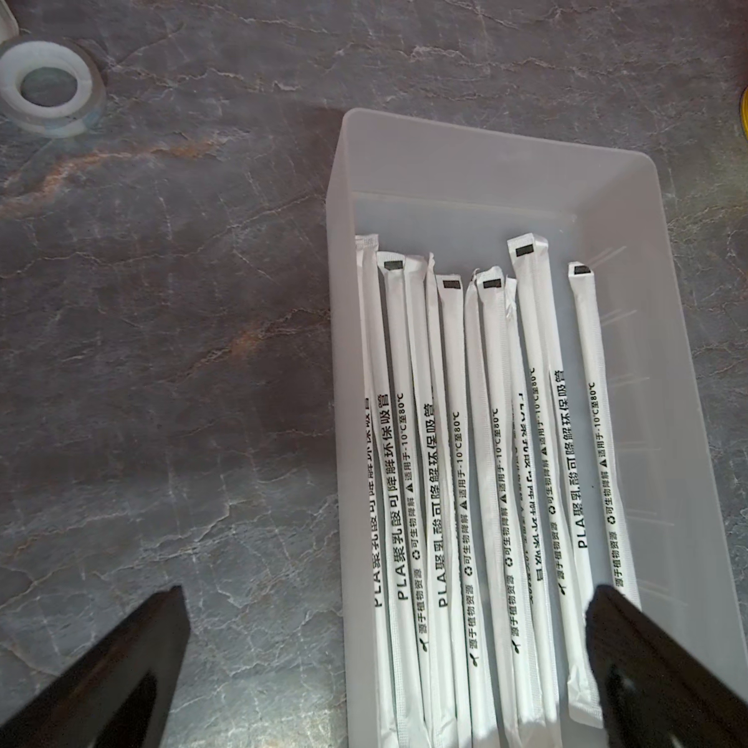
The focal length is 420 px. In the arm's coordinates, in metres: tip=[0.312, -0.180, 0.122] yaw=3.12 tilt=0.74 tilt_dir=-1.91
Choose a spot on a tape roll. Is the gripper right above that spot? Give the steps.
Tape roll: pixel (47, 85)
Going straight down, the gripper lands at: (317, 538)
Error right in the picture ≈ -0.138 m
Error up in the picture ≈ 0.202 m
Picture right, in the arm's axes = (cos(yaw), sin(yaw)) = (cos(3.12), sin(3.12)) = (-1.000, 0.022)
Picture up, in the arm's axes = (-sin(yaw), cos(yaw)) = (-0.022, -1.000)
Move = error right × picture right + error up × picture up = -0.138 × (-1.000, 0.022) + 0.202 × (-0.022, -1.000) = (0.134, -0.205) m
New position = tip + move = (0.312, -0.180) + (0.134, -0.205) = (0.446, -0.385) m
Length of the move = √(0.134² + (-0.205)²) = 0.245 m
Lined up (within 0.02 m)? 0.245 ≥ 0.02, so no
